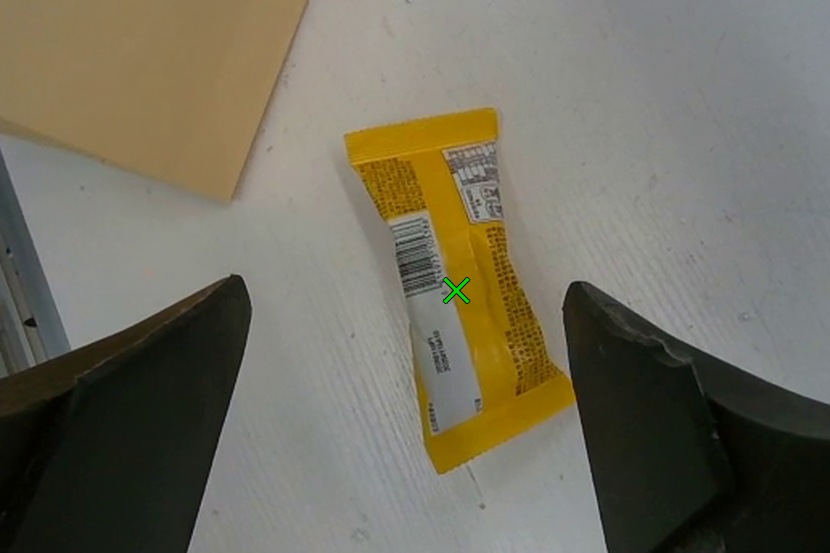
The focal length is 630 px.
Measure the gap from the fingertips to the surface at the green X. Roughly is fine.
4 inches.

